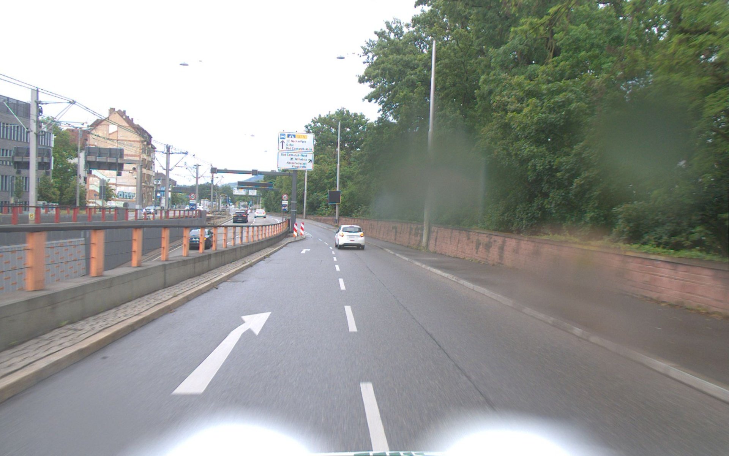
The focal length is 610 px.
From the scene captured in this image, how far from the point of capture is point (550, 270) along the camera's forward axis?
59.2ft

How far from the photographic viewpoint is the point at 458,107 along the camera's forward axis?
144 ft

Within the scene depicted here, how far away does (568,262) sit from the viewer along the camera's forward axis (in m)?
16.8

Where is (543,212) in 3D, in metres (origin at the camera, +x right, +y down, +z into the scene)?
(6.28, -0.39, 22.29)

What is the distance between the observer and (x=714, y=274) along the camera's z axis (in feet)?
34.8

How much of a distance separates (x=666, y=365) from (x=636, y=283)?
22.7ft

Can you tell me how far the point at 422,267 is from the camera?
23.0 metres

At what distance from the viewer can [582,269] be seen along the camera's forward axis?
15.7 m

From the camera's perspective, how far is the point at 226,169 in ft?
174

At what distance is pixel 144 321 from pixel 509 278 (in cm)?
1080

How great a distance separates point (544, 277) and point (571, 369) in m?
11.5

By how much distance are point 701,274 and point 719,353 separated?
13.9 feet

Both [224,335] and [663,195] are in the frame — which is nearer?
[224,335]

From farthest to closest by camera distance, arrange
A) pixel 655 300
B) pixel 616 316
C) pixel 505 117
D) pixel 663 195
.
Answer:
pixel 505 117 → pixel 663 195 → pixel 655 300 → pixel 616 316

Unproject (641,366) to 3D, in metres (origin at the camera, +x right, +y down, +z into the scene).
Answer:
(3.06, 1.53, 6.92)

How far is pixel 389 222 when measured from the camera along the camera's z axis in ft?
160

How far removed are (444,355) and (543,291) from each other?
22.8 ft

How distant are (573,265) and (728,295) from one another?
6.30 metres

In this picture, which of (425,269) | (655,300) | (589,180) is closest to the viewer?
(655,300)

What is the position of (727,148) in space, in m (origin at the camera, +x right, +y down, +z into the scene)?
(8.02, -1.62, 13.77)

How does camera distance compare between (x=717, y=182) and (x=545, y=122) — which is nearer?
(x=717, y=182)

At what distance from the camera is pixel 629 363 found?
23.2 feet
